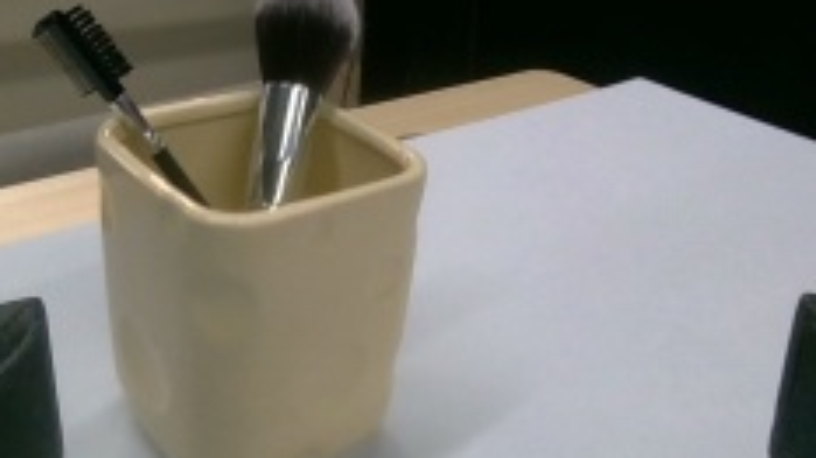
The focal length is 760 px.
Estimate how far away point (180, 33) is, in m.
1.603
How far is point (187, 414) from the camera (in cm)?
22.9
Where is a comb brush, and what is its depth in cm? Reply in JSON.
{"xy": [92, 54], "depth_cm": 21.7}
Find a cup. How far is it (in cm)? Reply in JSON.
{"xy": [264, 316], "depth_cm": 20.5}
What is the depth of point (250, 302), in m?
0.200
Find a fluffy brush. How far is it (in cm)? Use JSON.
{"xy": [295, 50], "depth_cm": 24.6}
